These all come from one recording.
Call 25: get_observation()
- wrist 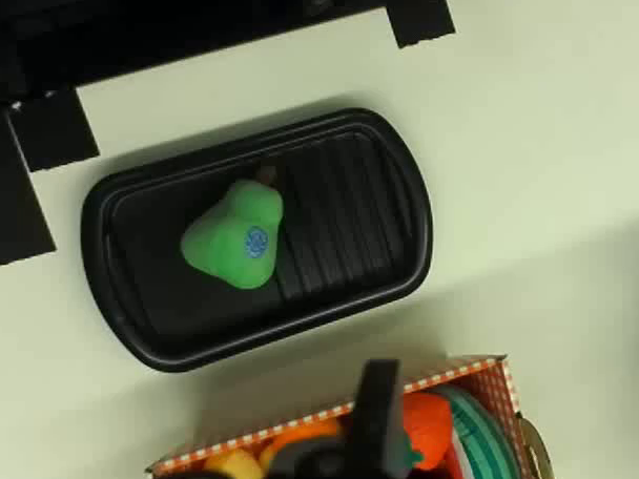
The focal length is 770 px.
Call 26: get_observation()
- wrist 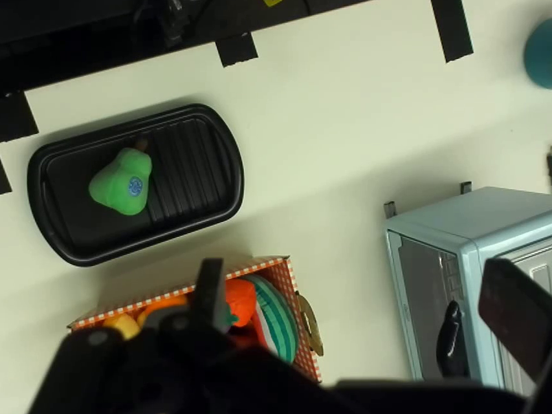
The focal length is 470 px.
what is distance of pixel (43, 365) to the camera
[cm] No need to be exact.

61cm

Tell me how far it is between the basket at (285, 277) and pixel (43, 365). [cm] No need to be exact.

34cm

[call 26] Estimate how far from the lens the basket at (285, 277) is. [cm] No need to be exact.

57cm

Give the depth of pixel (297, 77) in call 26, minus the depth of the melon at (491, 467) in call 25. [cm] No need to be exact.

12cm

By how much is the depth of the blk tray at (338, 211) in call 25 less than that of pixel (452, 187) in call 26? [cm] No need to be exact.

11cm

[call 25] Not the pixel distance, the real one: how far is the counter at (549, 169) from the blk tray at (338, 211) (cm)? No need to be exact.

18cm

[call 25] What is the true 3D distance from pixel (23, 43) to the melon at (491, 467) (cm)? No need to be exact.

44cm

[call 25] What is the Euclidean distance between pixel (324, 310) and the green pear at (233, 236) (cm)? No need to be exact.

11cm

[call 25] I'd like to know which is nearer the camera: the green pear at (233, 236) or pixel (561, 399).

the green pear at (233, 236)

